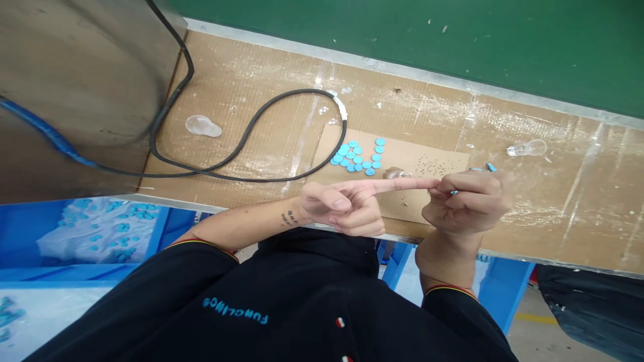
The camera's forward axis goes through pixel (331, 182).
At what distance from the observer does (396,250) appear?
52.7cm

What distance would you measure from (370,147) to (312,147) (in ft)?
0.344

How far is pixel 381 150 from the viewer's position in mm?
289

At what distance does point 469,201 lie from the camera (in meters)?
0.123

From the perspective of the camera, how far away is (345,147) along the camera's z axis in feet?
0.935

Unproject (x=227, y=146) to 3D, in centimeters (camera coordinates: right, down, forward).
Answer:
(-18.7, -8.5, 28.3)

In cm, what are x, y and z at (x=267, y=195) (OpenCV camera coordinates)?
(-11.7, 3.2, 28.9)

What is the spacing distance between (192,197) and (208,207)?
0.035 m

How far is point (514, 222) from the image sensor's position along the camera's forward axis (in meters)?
0.321

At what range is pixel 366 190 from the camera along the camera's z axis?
164 mm

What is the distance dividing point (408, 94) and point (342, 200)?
0.314m

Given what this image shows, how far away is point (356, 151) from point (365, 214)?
0.187 metres

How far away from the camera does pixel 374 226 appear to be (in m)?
0.144

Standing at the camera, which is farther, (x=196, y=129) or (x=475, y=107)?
(x=475, y=107)

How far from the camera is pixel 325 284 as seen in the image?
0.222 m

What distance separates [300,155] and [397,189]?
19.3cm

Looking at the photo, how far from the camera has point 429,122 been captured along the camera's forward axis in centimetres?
29.8

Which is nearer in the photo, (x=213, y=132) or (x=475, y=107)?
(x=213, y=132)

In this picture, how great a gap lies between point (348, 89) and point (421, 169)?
237 millimetres

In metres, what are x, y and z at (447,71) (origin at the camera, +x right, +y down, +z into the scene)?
(0.223, -0.280, 0.301)
